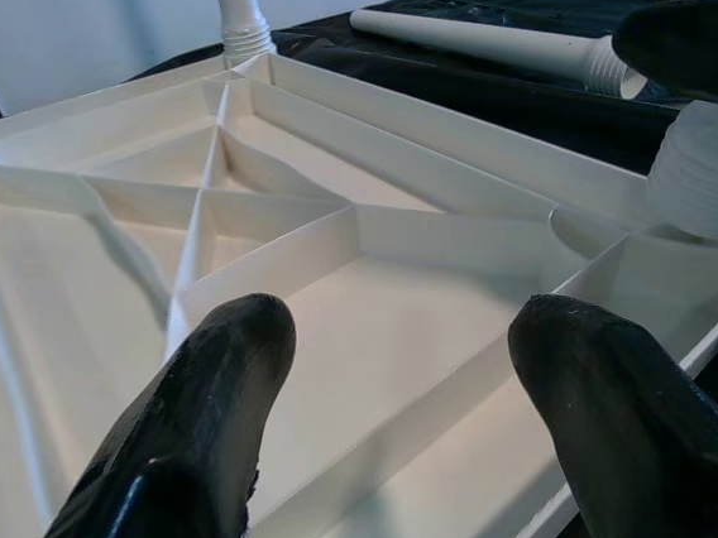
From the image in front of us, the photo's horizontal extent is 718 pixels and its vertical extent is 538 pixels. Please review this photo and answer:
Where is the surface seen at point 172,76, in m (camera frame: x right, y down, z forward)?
(-0.154, -0.159, 0.422)

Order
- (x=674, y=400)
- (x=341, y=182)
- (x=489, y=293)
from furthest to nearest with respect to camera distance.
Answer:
(x=341, y=182) > (x=489, y=293) > (x=674, y=400)

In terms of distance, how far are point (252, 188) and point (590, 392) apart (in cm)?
27.4

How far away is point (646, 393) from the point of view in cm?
6.4

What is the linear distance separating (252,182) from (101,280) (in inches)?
4.52

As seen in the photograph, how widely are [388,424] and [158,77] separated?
0.37m

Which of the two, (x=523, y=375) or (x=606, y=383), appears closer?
(x=606, y=383)

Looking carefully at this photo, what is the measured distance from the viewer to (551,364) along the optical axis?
0.09 m

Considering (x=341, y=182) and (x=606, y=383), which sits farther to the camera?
(x=341, y=182)

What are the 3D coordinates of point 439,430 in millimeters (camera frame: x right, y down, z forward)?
(25, 51, 160)

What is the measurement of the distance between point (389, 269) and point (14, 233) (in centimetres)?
21.9

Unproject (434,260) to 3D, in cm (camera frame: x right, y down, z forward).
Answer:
(3.4, -0.3, 22.7)

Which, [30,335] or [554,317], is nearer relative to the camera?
[554,317]

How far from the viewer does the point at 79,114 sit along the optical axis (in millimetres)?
366

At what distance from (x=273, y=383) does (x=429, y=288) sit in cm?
13.3

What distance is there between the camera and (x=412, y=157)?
28.2 centimetres

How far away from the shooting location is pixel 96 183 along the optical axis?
28.5 centimetres

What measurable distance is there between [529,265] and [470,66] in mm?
356

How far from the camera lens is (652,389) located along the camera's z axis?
65 millimetres

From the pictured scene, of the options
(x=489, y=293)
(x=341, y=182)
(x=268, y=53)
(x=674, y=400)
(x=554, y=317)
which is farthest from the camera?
(x=268, y=53)

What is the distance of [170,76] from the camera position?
421 millimetres

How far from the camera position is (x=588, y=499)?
0.248ft

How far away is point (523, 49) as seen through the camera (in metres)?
0.46
